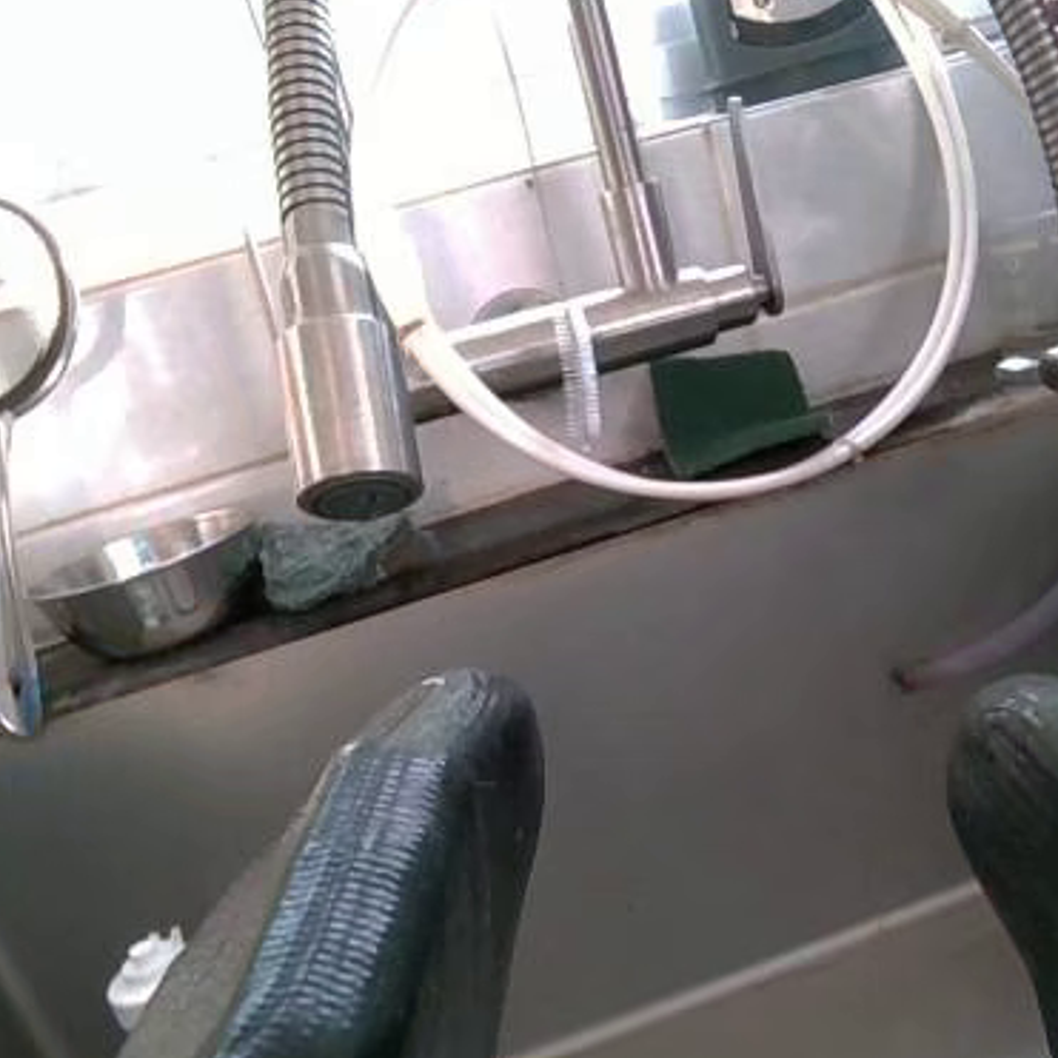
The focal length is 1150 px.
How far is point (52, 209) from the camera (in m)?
0.434
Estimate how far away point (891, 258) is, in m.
0.505
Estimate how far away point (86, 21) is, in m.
0.426
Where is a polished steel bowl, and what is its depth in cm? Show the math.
Location: (163, 586)
Endpoints: (54, 623), (254, 557)
Span in pixels = √((254 - 54)² + (623 - 557)²) = 211 px
Actual span ≈ 7.3 cm
Depth = focal length × actual span / span in pixels = 1150 × 7.3 / 211 = 39.8 cm
